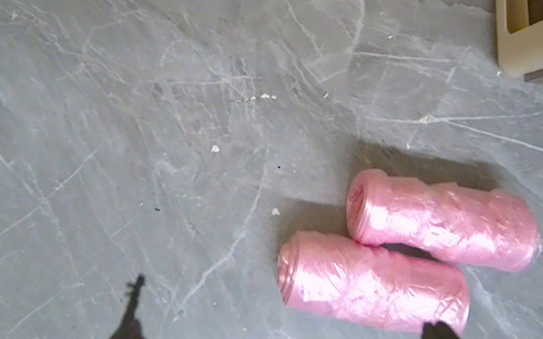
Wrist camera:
Estimate the distance between the camera and point (208, 19).
Options: 28 cm | 56 cm
28 cm
Depth estimate for point (379, 91), please.
Options: 61 cm | 29 cm
29 cm
How much distance separates the camera from point (339, 104)?
Options: 28 cm | 51 cm
28 cm
How far is point (101, 15) from point (59, 276)?
Options: 14 cm | 5 cm | 9 cm
14 cm
Point (379, 91) is how far from point (208, 19)?
Options: 49 cm | 100 cm | 24 cm | 11 cm
11 cm
How far back from the lens is point (454, 161)?
Options: 29 cm | 18 cm
29 cm
what is distance of point (57, 298) to the camera
Options: 38 cm | 27 cm | 78 cm | 55 cm
27 cm
